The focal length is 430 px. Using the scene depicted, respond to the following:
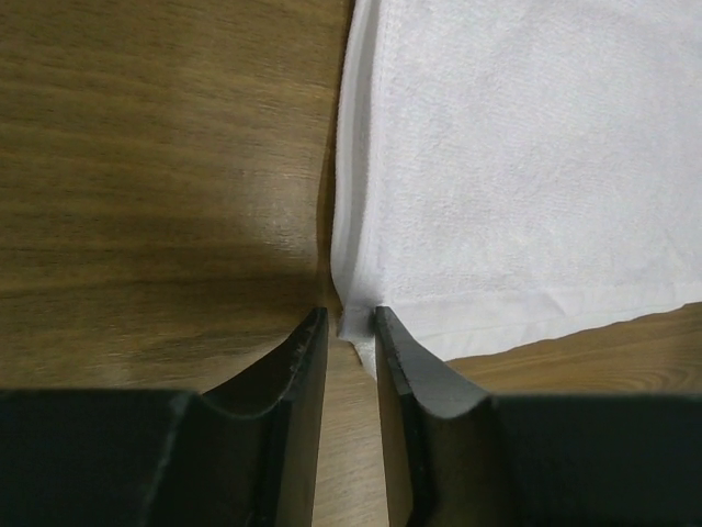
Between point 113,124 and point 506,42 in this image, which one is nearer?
point 113,124

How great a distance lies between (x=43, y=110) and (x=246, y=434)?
0.324ft

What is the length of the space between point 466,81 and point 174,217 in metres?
0.11

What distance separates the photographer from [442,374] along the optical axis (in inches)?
3.39

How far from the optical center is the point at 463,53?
0.15 meters

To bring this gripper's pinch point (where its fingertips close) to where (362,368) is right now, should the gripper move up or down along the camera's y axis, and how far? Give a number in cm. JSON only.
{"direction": "down", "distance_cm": 2.6}

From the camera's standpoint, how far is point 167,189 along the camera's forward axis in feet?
0.39

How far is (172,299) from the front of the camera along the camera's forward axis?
0.419ft

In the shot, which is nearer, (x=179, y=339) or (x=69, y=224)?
(x=69, y=224)

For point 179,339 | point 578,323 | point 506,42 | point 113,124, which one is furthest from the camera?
point 578,323

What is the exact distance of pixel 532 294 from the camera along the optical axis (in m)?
0.21

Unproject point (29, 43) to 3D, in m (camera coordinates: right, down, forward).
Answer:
(-0.073, -0.049, 0.095)

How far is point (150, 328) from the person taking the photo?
0.13 metres

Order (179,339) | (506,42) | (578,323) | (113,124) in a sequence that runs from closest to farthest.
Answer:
(113,124) → (179,339) → (506,42) → (578,323)

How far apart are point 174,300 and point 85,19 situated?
0.07 meters

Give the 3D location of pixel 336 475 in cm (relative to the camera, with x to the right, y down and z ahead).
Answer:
(-0.8, 9.4, 18.5)

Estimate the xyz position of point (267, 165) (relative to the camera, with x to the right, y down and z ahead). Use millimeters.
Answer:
(-26, -29, 130)

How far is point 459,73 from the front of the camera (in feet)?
0.50

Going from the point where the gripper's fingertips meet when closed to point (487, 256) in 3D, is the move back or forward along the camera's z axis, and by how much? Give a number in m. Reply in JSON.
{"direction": "forward", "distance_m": 0.034}

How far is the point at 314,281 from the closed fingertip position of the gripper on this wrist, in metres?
0.02

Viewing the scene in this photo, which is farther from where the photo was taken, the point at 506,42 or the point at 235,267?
the point at 506,42

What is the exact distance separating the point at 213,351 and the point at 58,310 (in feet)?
0.15

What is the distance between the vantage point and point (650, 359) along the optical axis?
315 millimetres

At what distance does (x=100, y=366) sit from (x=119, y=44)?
0.09m

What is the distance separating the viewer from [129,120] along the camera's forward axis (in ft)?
0.36

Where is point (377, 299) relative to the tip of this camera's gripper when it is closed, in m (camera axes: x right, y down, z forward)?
(0.011, -0.004, 0.012)

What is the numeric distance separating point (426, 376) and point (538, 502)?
0.186 ft
